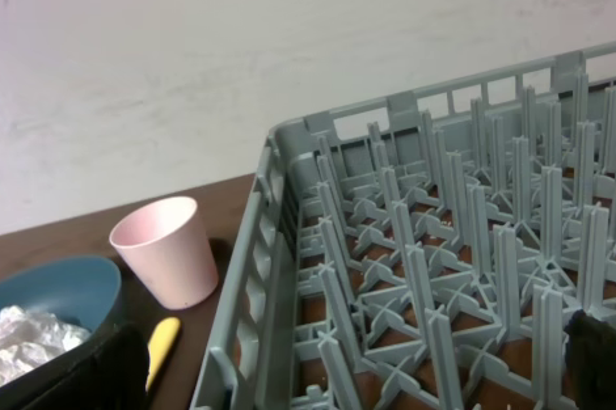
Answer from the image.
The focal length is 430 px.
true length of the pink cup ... 4 inches
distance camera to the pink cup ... 14 inches
